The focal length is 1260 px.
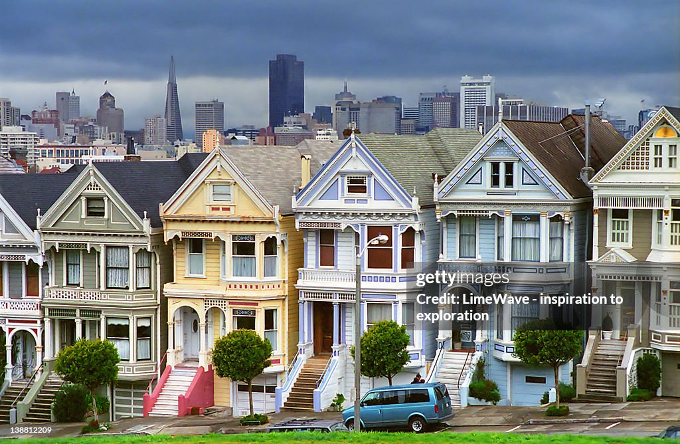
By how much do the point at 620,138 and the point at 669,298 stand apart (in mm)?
9531

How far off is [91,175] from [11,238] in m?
4.21

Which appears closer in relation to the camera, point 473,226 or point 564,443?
point 564,443

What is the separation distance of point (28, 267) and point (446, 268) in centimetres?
1687

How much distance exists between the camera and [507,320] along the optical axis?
4359 centimetres

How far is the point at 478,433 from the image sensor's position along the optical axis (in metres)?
35.7

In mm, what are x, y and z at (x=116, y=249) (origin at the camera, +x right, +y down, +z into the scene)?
(-8585, 1059, 48375)

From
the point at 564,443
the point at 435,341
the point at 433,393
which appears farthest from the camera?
the point at 435,341

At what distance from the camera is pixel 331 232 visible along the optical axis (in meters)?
46.5

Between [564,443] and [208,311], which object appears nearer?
[564,443]

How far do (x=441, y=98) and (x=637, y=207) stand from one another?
1414 cm

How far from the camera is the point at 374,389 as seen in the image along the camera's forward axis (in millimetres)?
40000

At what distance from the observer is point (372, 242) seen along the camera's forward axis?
45.2 metres

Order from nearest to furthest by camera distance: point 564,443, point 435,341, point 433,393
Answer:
point 564,443, point 433,393, point 435,341

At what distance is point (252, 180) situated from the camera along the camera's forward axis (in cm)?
4697

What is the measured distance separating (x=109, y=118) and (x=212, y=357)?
2876 centimetres

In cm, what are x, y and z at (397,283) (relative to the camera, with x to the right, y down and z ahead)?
(205, 219, 4494)

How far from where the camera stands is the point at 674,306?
4194 centimetres

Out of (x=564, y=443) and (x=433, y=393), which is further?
(x=433, y=393)

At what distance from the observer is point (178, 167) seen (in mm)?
53500

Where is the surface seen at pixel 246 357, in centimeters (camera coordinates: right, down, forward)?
(-334, 481, 4478)

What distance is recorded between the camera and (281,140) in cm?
5856

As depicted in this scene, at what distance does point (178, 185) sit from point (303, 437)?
19.1m
